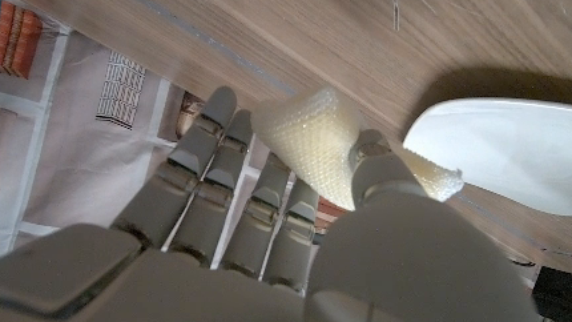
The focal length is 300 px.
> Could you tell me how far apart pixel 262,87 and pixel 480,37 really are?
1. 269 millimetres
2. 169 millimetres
1
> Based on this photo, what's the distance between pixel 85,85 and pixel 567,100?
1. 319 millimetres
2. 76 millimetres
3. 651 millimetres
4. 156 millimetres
3
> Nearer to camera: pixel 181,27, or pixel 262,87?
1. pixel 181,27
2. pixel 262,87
1
